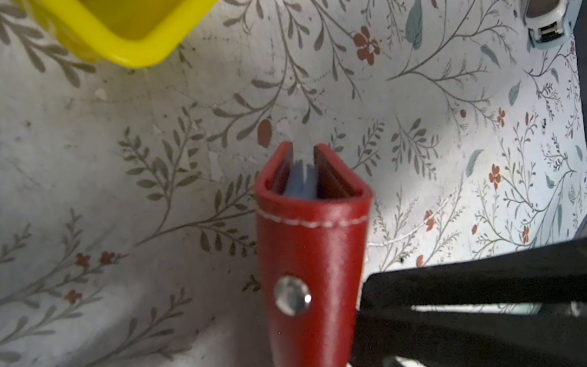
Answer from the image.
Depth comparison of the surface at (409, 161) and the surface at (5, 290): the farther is the surface at (409, 161).
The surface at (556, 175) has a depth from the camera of 37.0 centimeters.
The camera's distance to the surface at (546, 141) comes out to 35.4 centimeters.
